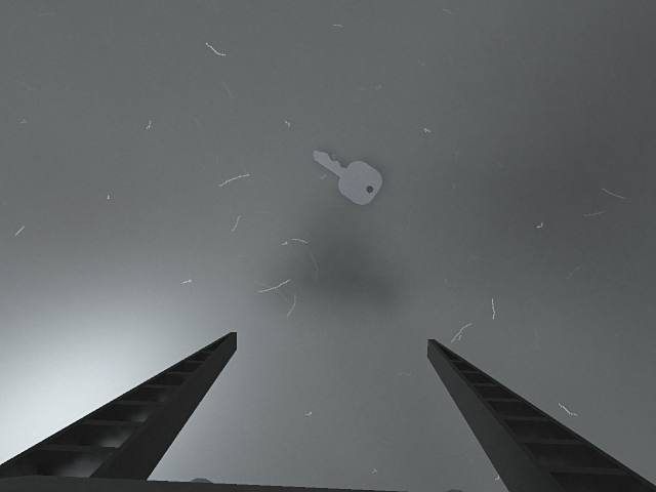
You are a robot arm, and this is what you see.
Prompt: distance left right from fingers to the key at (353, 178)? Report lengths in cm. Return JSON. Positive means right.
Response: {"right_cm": 1.2}

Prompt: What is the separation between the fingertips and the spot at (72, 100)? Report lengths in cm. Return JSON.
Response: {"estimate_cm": 20.0}

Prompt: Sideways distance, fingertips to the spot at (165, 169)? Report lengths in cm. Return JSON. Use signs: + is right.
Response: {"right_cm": -9.6}

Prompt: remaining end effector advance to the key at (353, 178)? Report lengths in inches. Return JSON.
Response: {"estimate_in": 1.6}

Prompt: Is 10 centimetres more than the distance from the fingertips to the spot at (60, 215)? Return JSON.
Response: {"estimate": false}

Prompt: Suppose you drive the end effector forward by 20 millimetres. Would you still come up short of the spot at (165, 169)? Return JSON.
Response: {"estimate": true}

